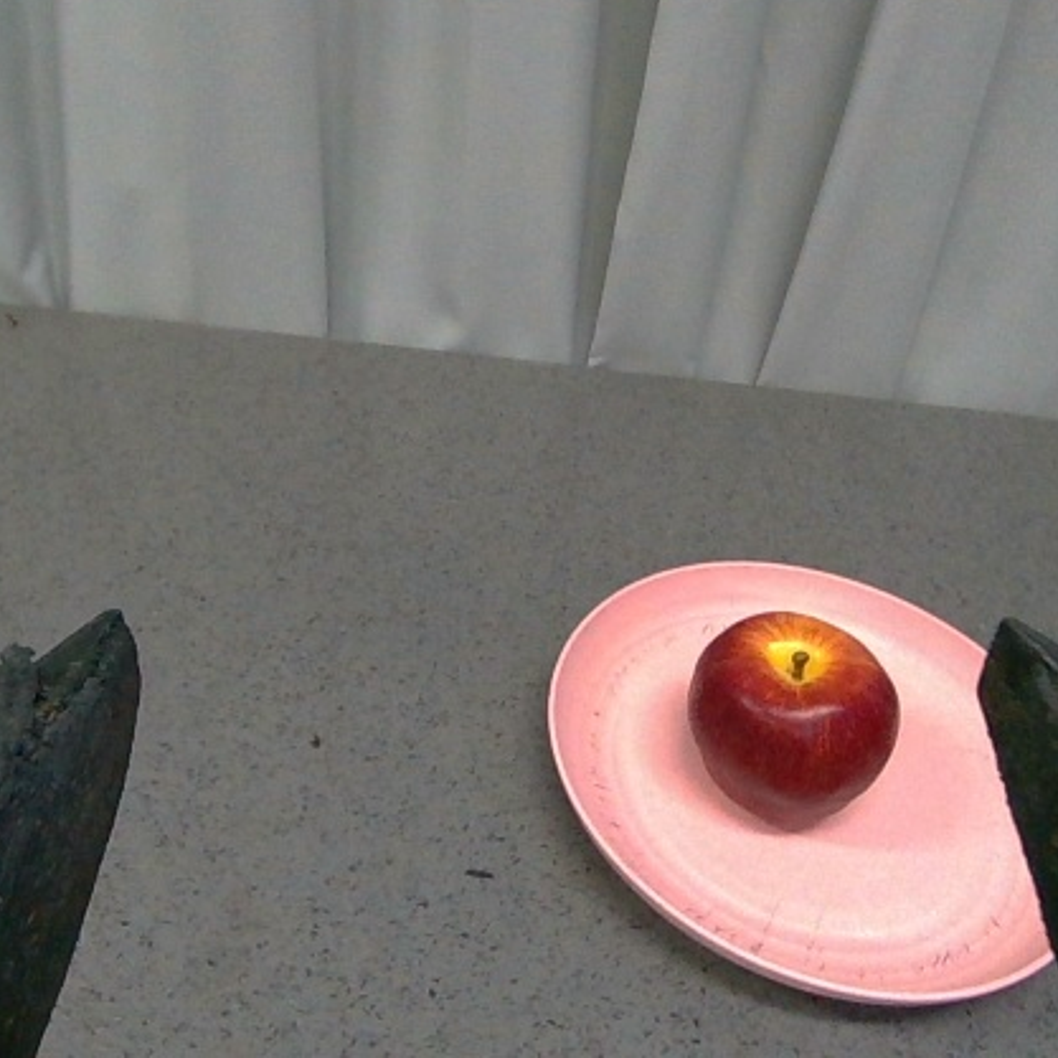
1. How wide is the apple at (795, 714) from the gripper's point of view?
79 millimeters
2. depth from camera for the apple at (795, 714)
384 millimeters
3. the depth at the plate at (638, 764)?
442 millimeters
